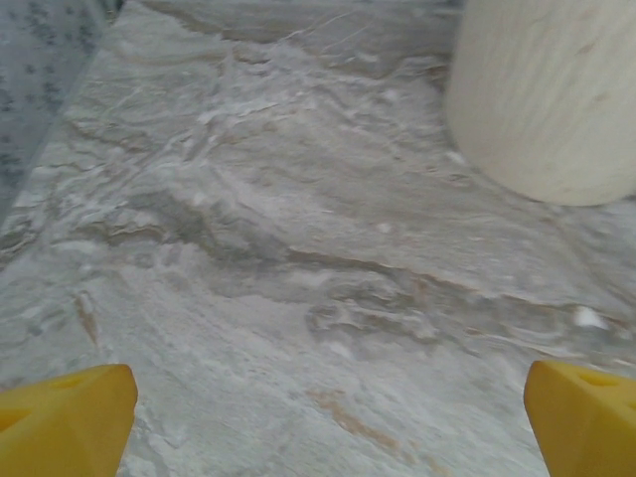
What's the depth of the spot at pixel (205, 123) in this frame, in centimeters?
41.9cm

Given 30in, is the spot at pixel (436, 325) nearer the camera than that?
yes

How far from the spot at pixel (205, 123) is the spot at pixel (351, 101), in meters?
0.161m

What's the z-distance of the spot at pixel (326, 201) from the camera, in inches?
14.5in

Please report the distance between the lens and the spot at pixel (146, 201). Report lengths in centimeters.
37.2cm

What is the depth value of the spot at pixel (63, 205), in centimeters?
37.3cm

